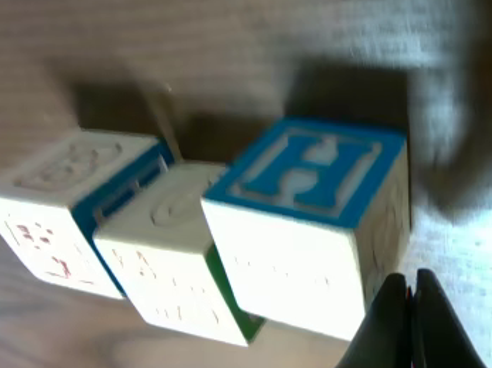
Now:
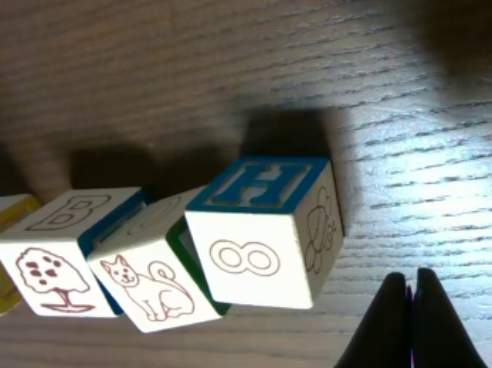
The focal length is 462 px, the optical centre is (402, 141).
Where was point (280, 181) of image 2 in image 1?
[337, 169]
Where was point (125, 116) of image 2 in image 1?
[136, 47]
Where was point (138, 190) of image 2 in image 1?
[155, 143]
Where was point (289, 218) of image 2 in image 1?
[349, 235]
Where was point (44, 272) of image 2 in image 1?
[37, 238]
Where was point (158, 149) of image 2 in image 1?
[178, 94]
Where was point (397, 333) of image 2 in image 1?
on the gripper
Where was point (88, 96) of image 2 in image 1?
[88, 16]
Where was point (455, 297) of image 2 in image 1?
out of view
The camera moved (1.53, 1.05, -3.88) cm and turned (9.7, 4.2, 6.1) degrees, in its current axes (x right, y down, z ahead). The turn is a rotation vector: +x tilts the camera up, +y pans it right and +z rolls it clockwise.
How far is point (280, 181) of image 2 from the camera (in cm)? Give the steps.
In image 1: (337, 169)
Lens distortion: small
Corrected for the turn = (337, 169) rotated by (-9.7, -4.2, -6.1) degrees = (308, 259)
Shift in y = 259 - 181 = 78 px
Pixels from centre = 259 - 141 = 118 px
Depth = (focal length · move down - pixels from centre · move ahead) / shift = (462 · 1.05 - 118 · (-3.88)) / 78 = (485.1 - (-457.84)) / 78 = 942.94 / 78 = 12.1 cm
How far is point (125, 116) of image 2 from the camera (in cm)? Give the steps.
In image 1: (136, 47)
Lens distortion: small
Corrected for the turn = (136, 47) rotated by (-9.7, -4.2, -6.1) degrees = (89, 155)
Shift in y = 155 - 116 = 39 px
Pixels from centre = 155 - 141 = 14 px
Depth = (focal length · move down - pixels from centre · move ahead) / shift = (462 · 1.05 - 14 · (-3.88)) / 39 = (485.1 - (-54.32)) / 39 = 539.42 / 39 = 13.8 cm
